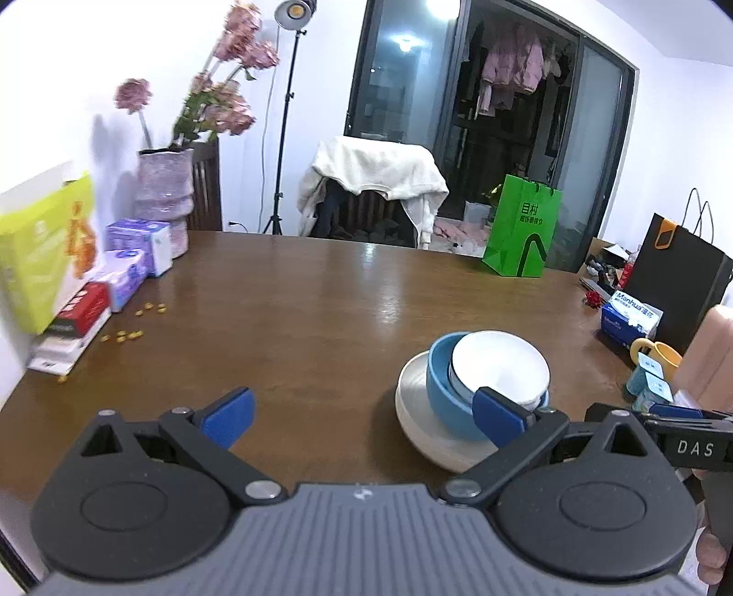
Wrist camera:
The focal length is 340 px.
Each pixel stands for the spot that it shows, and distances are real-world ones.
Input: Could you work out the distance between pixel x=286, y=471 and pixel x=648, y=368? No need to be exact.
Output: approx. 0.6 metres
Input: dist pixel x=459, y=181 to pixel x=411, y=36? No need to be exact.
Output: approx. 2.4 metres
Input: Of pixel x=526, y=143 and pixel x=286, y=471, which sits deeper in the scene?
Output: pixel x=526, y=143
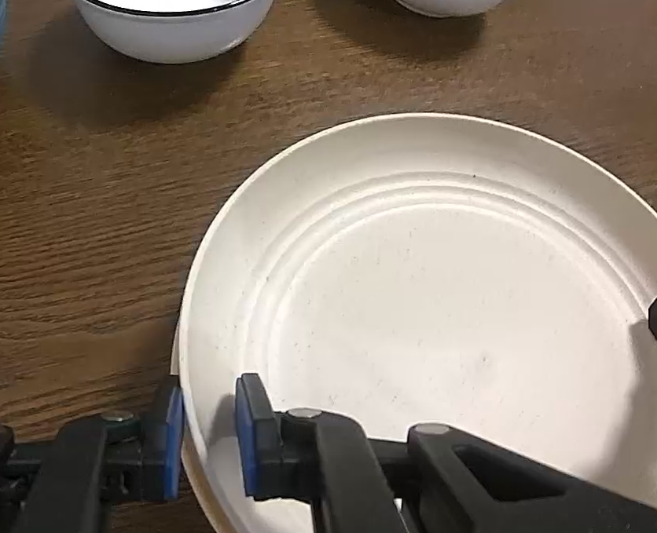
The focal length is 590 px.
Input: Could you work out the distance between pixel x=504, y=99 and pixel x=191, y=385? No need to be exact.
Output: approx. 0.3 metres
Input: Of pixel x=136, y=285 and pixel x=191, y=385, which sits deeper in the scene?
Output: pixel x=136, y=285
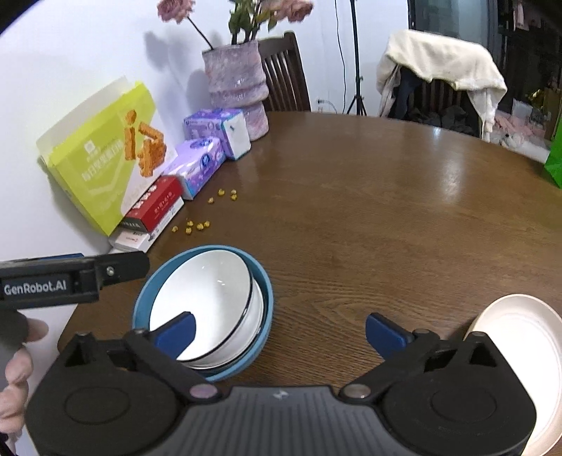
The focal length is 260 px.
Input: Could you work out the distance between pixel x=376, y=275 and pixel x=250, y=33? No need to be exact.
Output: approx. 0.5 metres
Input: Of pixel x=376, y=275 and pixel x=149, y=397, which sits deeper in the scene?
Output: pixel x=376, y=275
